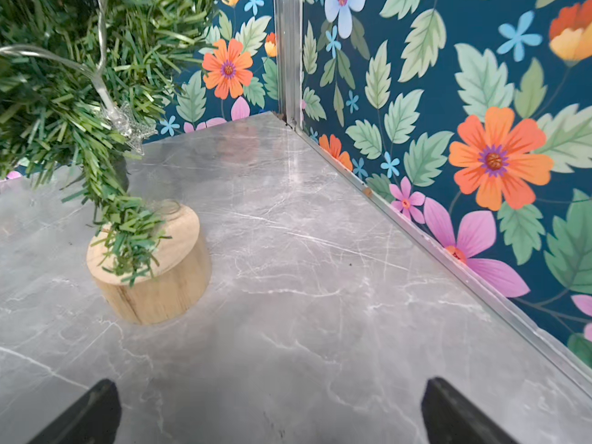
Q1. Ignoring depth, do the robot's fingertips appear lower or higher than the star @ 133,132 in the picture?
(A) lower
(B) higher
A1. (A) lower

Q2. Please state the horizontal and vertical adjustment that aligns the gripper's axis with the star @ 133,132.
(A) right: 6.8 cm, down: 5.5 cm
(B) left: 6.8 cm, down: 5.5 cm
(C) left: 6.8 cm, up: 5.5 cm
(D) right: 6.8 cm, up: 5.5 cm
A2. (C) left: 6.8 cm, up: 5.5 cm

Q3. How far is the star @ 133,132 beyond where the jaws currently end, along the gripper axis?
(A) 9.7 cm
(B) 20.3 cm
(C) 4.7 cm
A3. (A) 9.7 cm

